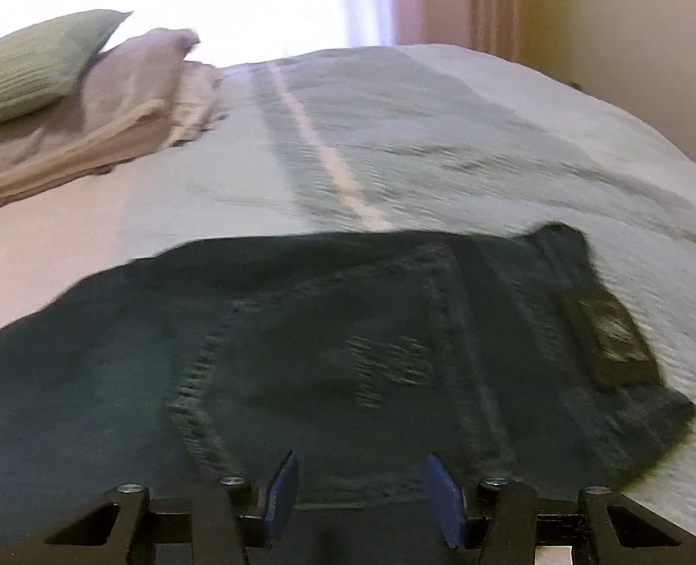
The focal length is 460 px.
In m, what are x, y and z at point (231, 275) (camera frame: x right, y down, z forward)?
(-0.076, -0.006, 0.297)

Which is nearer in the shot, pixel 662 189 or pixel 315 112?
pixel 662 189

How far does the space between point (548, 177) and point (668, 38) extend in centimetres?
137.5

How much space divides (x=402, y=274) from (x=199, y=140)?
52.9cm

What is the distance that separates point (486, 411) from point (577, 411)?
0.158 feet

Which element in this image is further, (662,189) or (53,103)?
(53,103)

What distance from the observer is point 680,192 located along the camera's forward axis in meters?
0.400

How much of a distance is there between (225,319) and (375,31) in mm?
1878

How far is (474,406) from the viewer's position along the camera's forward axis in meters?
0.214

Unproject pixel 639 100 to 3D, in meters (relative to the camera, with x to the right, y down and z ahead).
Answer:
(1.113, -0.747, 1.430)

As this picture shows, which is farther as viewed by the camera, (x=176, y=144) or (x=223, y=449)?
(x=176, y=144)

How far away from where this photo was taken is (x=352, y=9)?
1696 millimetres

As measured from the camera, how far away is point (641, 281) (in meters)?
0.290

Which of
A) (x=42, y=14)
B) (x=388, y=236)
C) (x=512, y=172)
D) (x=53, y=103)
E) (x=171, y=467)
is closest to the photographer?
(x=171, y=467)

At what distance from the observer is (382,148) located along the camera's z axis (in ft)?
1.828

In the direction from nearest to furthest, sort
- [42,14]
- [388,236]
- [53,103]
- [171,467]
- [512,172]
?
[171,467] → [388,236] → [512,172] → [53,103] → [42,14]

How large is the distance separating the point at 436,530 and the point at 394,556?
2.1cm

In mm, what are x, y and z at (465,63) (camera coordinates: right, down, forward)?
(259, -498, 930)

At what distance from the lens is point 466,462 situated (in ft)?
0.631

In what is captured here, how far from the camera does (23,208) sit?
60.4 centimetres

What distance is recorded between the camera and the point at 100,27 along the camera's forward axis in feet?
2.428

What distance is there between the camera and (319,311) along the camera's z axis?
0.884ft

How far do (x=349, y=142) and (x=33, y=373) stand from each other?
0.464 meters
